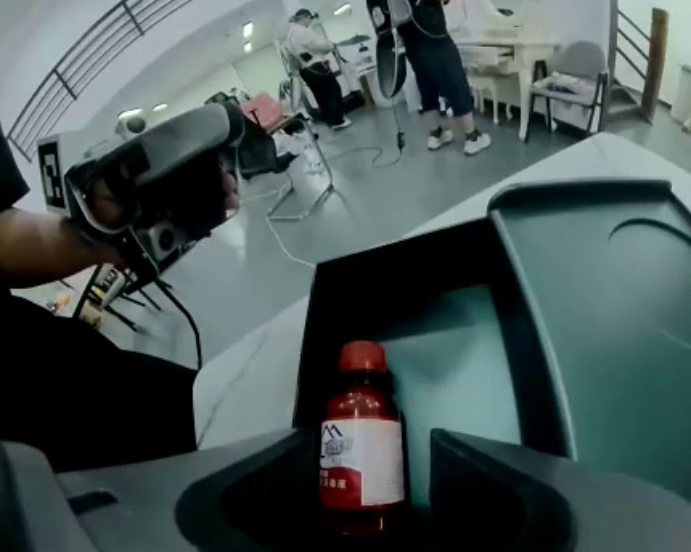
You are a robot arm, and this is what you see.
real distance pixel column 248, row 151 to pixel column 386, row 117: 2.01 m.
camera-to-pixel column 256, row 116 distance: 3.20 m.
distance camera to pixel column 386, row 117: 2.80 m.
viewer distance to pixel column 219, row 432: 0.19 m.
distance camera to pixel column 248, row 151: 1.57 m.
